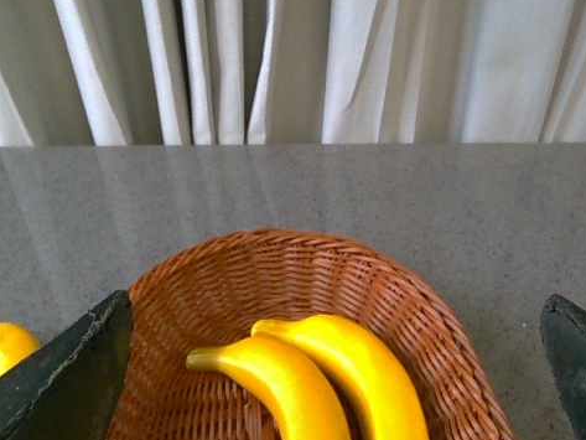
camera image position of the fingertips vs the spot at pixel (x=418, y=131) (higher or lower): lower
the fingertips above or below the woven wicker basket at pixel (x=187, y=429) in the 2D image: above
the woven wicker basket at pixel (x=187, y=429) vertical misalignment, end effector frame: down: 22 cm
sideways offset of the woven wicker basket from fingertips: left: 8 cm
